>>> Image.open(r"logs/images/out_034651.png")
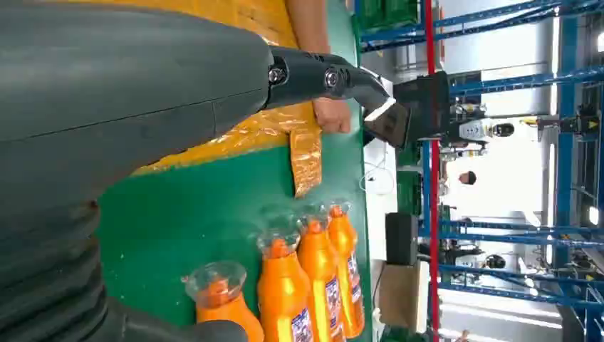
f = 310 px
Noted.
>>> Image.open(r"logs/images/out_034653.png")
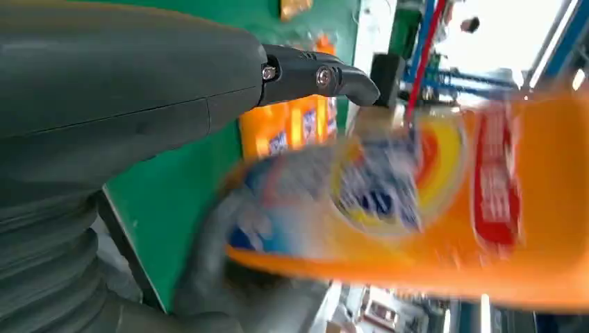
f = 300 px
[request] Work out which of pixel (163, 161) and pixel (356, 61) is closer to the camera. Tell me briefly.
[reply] Pixel (163, 161) is in front.
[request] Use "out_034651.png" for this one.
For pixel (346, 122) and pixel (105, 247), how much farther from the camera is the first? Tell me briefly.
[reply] Roughly 36.9 cm.
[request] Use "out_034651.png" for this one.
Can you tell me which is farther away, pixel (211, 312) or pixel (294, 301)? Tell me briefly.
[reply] I think pixel (294, 301).
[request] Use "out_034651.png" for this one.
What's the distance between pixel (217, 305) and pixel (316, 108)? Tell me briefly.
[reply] Roughly 39.0 cm in a straight line.
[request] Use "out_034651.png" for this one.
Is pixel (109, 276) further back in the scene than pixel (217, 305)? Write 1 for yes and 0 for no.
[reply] 0
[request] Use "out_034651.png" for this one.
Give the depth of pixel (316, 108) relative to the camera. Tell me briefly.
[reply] The camera is 58.3 cm from pixel (316, 108).
